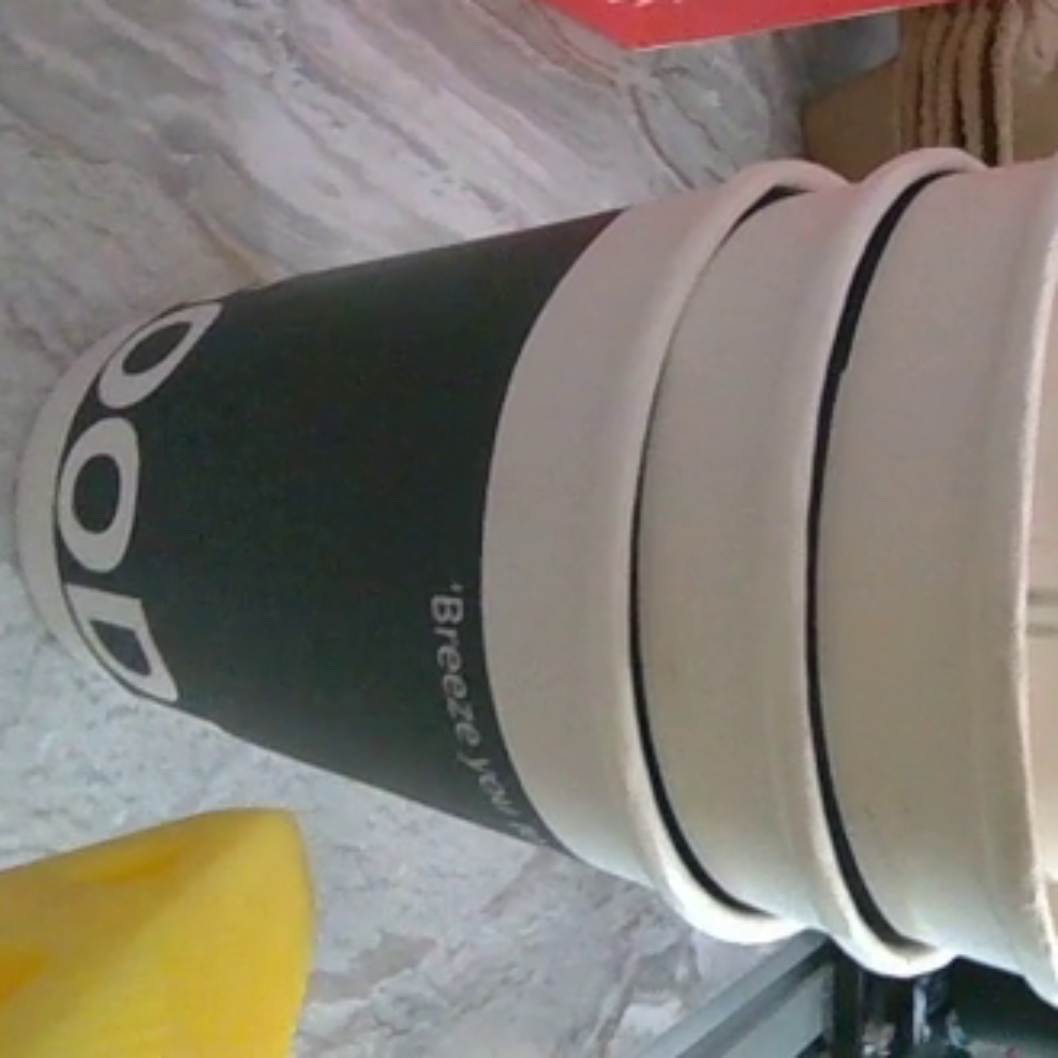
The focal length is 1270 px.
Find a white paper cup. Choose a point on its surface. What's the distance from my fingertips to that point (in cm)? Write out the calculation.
Where the fingertips would meet: at (734, 878), depth: about 9.3 cm
White paper cup: at (725, 612), depth: about 10.8 cm
Ahead = object depth - fingertip depth = 10.8 - 9.3 = 1.5 cm
Right of the fingertips: about -0.1 cm
Down from the fingertips: about -1.7 cm
Total distance = sqrt(ahead^2 + right^2 + down^2) = sqrt(1.5^2 + (-0.1)^2 + (-1.7)^2) = 2.3 cm
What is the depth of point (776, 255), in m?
0.116
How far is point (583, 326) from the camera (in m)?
0.121
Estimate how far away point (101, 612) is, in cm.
16.5
